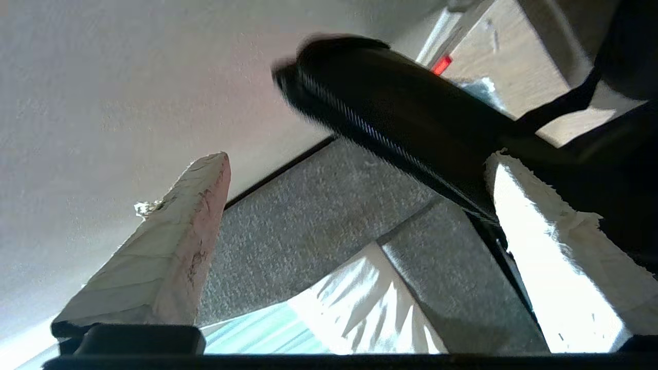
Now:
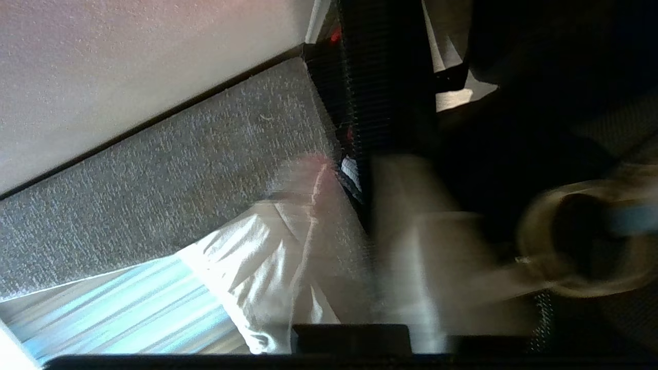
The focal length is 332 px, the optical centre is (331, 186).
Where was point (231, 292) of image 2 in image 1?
[345, 337]
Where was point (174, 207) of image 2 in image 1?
[291, 253]
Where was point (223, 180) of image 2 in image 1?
[334, 225]
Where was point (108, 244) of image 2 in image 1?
[236, 290]
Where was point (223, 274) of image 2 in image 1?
[336, 319]
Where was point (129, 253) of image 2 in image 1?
[253, 299]
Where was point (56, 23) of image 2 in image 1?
[257, 99]
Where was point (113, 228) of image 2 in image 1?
[240, 276]
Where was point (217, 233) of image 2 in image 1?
[329, 277]
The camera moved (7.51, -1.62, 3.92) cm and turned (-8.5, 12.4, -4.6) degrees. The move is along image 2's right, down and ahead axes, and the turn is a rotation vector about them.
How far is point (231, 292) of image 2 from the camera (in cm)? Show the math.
In image 1: (345, 337)
Lens distortion: small
Corrected for the turn = (345, 337) rotated by (8.5, -12.4, 4.6) degrees = (264, 281)
Shift in x = 264 − 231 = 33 px
Pixels from centre = 264 − 331 = -67 px
Depth = (focal length × move right − pixels from centre × move ahead) ÷ shift = (332 × 7.51 − (-67) × 3.92) ÷ 33 = (2493.32 − (-262.64)) ÷ 33 = 2755.96 ÷ 33 = 83.5 cm
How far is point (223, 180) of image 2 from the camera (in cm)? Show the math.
In image 1: (334, 225)
Lens distortion: small
Corrected for the turn = (334, 225) rotated by (8.5, -12.4, 4.6) degrees = (260, 173)
Shift in x = 260 − 223 = 37 px
Pixels from centre = 260 − 331 = -71 px
Depth = (focal length × move right − pixels from centre × move ahead) ÷ shift = (332 × 7.51 − (-71) × 3.92) ÷ 37 = (2493.32 − (-278.32)) ÷ 37 = 2771.64 ÷ 37 = 74.9 cm
